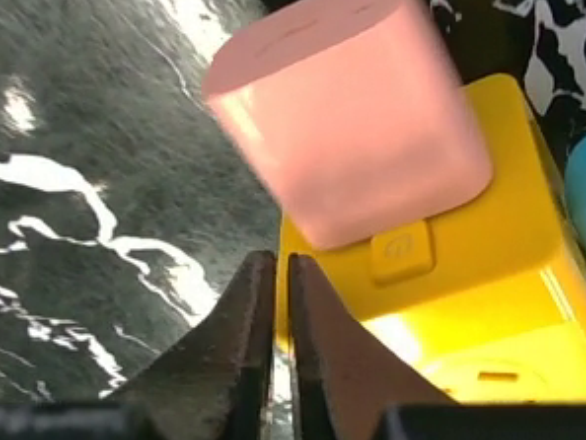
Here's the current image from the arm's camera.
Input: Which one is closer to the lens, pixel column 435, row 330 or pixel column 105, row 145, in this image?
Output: pixel column 435, row 330
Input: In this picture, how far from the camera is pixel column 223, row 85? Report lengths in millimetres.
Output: about 134mm
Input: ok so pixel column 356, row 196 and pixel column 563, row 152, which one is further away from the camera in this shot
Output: pixel column 563, row 152
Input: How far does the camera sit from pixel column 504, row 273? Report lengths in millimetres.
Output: about 133mm
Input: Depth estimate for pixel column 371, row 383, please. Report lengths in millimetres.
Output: about 88mm
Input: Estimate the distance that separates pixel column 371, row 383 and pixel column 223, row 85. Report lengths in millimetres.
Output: about 65mm
